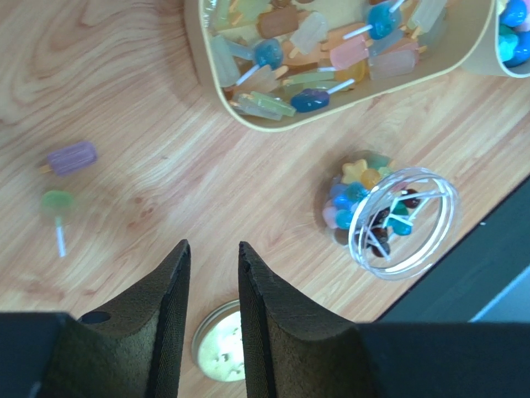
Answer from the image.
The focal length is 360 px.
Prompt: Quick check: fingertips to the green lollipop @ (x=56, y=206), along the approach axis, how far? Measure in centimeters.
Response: Around 6.2 centimeters.

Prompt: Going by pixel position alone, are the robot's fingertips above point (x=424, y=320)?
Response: Yes.

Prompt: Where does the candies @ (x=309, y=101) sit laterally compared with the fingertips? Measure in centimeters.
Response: Right 5.8 centimeters.

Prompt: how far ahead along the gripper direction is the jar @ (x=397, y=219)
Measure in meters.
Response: Around 0.092 meters.

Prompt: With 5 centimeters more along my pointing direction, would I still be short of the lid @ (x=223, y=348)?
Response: No.

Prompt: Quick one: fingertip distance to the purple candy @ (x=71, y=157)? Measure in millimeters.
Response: Around 119 millimeters.

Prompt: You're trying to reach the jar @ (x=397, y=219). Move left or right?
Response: Right.

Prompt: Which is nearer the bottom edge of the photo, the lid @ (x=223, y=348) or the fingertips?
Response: The lid @ (x=223, y=348).

